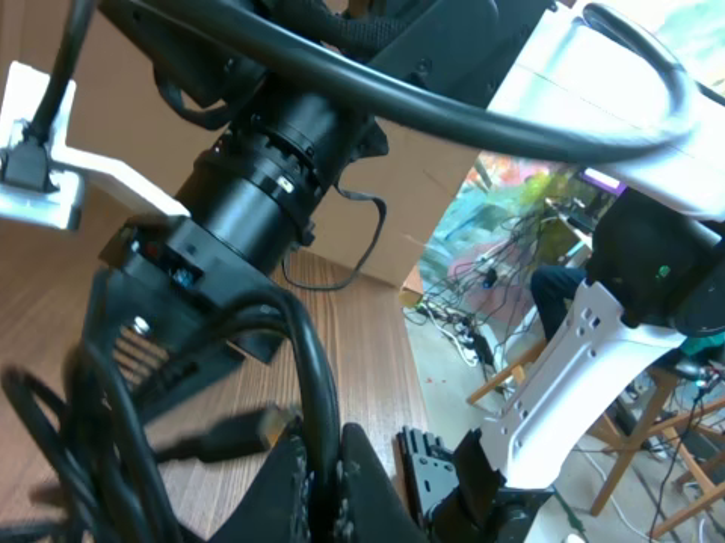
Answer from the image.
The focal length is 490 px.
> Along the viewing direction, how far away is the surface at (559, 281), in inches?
Approx. 72.8 in
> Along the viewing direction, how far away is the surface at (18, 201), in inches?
Approx. 6.4 in
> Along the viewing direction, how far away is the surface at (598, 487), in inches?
Approx. 85.6 in
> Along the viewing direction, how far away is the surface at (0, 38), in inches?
Approx. 28.3 in
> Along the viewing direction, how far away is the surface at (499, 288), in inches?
Approx. 108.9 in
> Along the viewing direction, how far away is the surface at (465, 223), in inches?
Approx. 103.0 in
